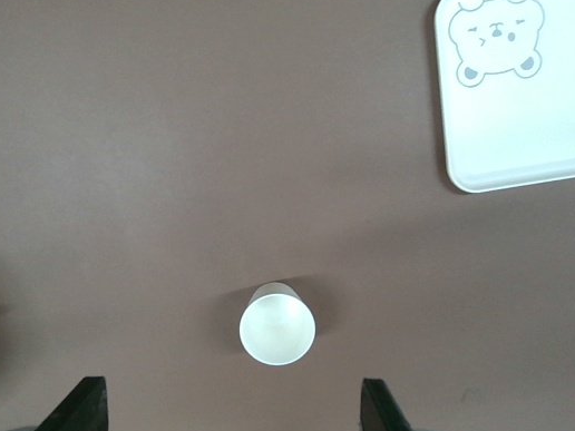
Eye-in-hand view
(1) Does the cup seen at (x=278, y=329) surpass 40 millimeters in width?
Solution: Yes.
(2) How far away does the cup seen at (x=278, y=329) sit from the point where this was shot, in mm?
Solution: ~443 millimeters.
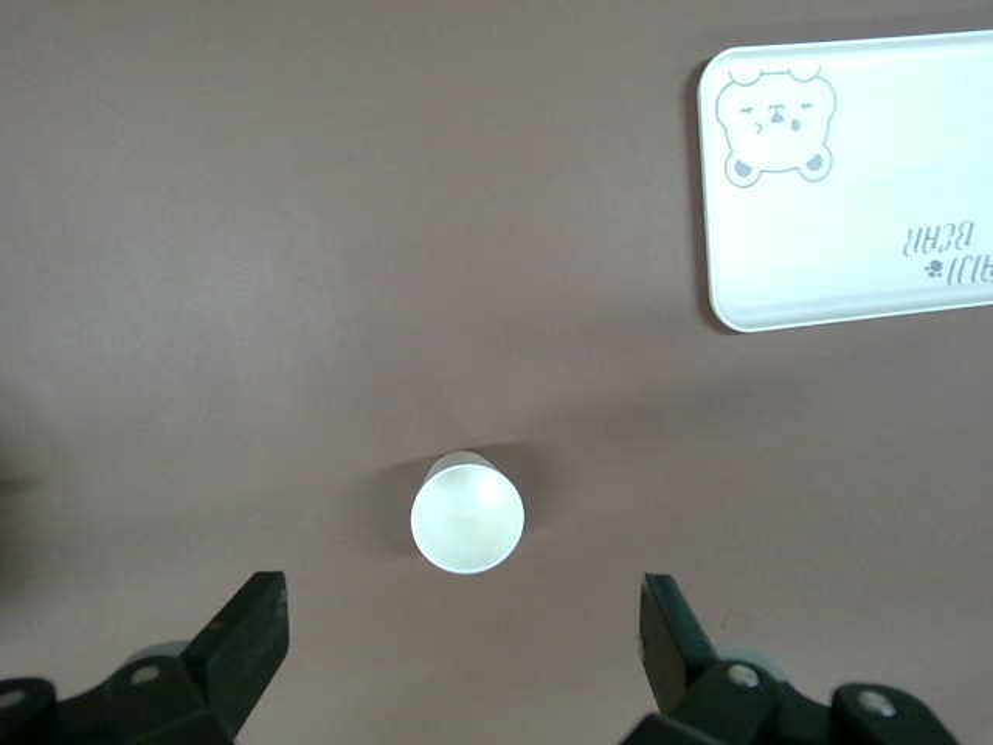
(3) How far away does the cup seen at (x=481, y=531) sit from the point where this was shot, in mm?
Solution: ~412 millimeters.
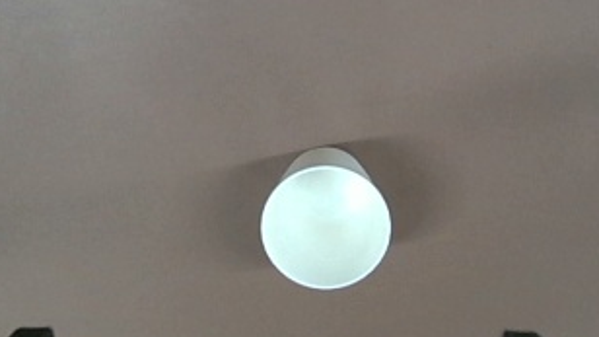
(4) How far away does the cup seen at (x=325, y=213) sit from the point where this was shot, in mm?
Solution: ~449 millimeters.
